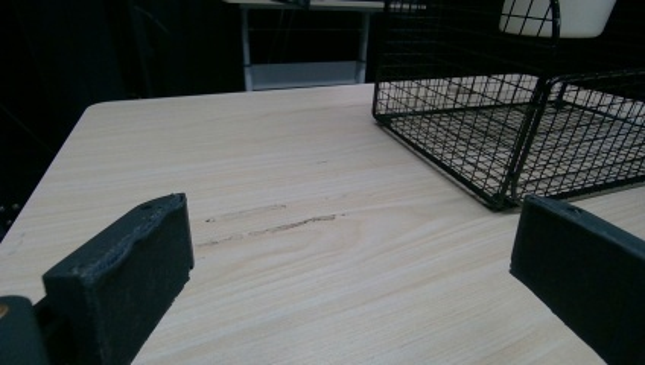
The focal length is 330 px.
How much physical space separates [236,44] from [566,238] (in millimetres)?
2036

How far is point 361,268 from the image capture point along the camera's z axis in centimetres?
20.1

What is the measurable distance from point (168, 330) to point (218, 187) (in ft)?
0.452

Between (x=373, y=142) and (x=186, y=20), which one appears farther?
(x=186, y=20)

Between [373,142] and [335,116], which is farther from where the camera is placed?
[335,116]

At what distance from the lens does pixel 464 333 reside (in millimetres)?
162

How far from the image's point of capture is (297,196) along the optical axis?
269 mm

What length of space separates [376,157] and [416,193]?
72 millimetres

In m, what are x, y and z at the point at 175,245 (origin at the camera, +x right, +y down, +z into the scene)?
(-0.035, 0.015, 0.078)

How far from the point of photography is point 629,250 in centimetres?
6.1

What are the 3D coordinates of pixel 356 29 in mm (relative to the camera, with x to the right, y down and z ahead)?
(210, -950, 2040)

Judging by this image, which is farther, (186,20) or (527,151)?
(186,20)

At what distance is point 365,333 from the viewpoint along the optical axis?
16.1 centimetres

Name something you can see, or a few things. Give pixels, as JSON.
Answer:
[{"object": "basket", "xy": [487, 130]}]

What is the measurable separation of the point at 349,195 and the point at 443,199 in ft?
0.252

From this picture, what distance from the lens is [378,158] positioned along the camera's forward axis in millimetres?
332

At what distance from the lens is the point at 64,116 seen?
140.4 cm

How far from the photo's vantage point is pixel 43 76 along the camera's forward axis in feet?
4.351
